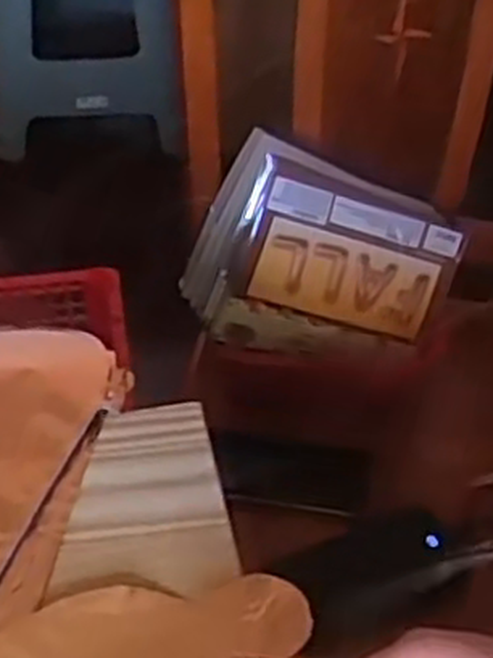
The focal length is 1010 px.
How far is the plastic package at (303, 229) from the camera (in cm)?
91.7
